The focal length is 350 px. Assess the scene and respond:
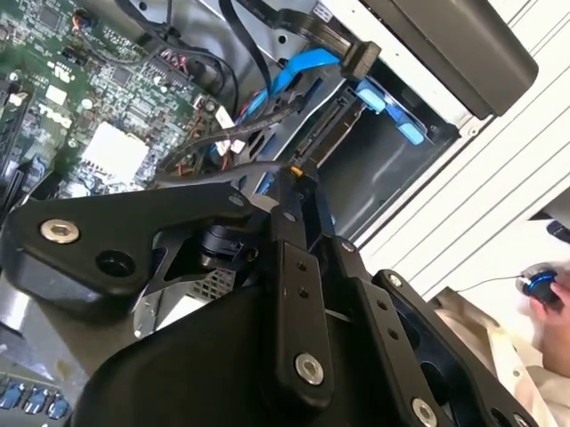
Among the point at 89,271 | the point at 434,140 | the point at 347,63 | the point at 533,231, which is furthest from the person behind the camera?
the point at 533,231

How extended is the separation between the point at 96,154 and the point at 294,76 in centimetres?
20.6

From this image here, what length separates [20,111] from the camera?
0.290 meters

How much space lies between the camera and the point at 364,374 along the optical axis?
7.7cm

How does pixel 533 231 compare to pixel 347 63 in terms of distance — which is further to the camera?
pixel 533 231

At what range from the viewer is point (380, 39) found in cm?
15.6

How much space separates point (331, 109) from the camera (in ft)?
0.627

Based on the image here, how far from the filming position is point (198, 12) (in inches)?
11.07

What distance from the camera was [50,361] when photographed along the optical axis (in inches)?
2.56

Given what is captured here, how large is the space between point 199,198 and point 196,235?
11mm

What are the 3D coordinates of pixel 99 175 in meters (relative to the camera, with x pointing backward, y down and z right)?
(-0.331, -0.034, -0.174)

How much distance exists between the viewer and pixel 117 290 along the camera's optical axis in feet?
0.216

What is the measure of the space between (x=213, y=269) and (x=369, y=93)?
0.399 feet

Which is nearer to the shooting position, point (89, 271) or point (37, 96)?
point (89, 271)

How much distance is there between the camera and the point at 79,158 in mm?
322

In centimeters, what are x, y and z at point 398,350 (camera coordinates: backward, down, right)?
(-7.8, 3.1, 2.6)

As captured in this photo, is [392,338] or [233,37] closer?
[392,338]

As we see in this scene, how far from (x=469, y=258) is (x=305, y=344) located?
0.466 m

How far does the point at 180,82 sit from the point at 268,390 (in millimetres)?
284

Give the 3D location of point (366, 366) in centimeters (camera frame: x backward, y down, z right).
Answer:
(-7.8, 3.4, 1.8)

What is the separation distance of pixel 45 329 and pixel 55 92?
0.295 m

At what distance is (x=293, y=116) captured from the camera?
218 millimetres

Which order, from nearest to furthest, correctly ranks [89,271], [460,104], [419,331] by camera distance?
[89,271]
[419,331]
[460,104]
